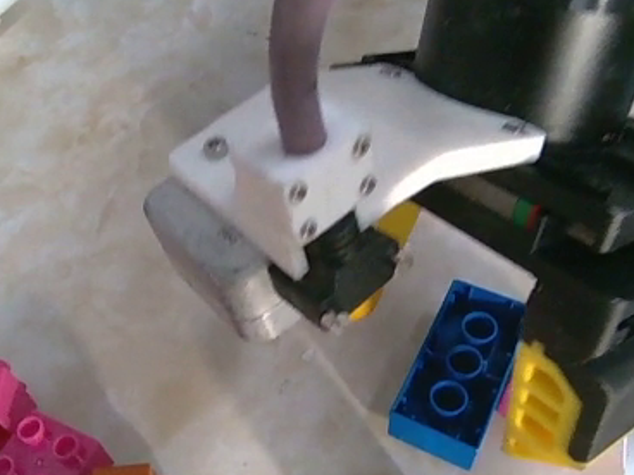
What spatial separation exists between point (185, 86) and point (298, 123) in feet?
0.933

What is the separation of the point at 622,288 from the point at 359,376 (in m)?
0.137

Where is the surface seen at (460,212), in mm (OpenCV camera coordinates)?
(35, -6, 169)

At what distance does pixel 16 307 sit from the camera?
0.294 metres

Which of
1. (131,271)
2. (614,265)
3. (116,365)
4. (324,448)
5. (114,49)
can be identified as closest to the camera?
(614,265)

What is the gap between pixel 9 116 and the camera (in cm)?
37.9

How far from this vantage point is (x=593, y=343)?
148 millimetres

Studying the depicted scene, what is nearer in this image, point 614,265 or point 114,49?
point 614,265

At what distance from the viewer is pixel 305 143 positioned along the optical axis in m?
0.128

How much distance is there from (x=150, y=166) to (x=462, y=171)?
0.234 metres

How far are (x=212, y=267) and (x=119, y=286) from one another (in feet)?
0.590

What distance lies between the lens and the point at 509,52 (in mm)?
156

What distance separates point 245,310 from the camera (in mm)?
136

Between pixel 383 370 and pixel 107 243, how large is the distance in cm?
14.3

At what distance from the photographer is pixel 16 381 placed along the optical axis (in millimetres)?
247

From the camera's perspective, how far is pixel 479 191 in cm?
16.4

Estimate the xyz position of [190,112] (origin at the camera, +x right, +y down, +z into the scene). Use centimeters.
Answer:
(-7.0, -6.9, 37.3)

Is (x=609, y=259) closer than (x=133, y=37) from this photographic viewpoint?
Yes

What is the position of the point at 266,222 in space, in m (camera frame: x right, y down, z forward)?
(-0.010, -0.003, 0.130)

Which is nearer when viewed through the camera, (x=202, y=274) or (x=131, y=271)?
(x=202, y=274)

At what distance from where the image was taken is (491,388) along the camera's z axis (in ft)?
0.796

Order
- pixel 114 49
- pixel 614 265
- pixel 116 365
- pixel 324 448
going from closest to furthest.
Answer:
1. pixel 614 265
2. pixel 324 448
3. pixel 116 365
4. pixel 114 49
